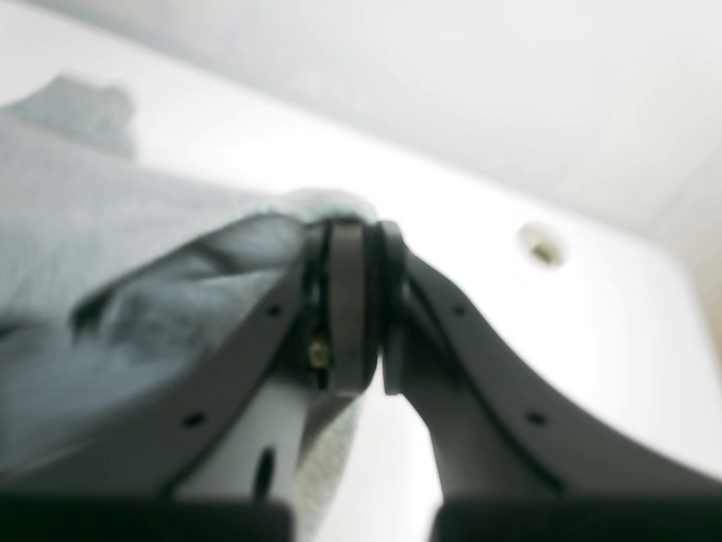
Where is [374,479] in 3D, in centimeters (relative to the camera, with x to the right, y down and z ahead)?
(1.0, 14.7, 29.1)

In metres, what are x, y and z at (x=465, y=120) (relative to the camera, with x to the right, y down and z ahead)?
(0.131, -0.188, 0.513)

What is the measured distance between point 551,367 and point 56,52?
586 millimetres

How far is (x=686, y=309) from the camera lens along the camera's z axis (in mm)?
508

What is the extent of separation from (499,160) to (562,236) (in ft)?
0.424

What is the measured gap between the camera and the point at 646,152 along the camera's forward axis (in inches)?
20.26

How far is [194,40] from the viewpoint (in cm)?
48.2

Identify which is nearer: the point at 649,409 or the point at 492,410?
the point at 492,410

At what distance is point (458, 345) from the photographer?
2.91 inches

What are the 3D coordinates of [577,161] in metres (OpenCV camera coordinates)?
(0.285, -0.144, 0.537)

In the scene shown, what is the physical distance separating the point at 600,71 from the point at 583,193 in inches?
6.75

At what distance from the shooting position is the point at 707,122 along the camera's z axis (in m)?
0.476

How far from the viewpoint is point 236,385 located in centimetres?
6.7

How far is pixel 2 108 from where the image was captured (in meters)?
0.356

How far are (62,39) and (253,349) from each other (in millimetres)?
528

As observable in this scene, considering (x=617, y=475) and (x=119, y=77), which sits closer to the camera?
(x=617, y=475)

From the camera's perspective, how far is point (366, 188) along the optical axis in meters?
0.448

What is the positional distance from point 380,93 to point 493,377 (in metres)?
0.493

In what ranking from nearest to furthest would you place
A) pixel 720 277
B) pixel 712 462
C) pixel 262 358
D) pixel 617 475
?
pixel 617 475 → pixel 262 358 → pixel 712 462 → pixel 720 277

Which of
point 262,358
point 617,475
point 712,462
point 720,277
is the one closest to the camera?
point 617,475

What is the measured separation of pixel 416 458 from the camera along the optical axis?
0.307 metres

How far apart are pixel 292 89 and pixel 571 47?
0.320 metres
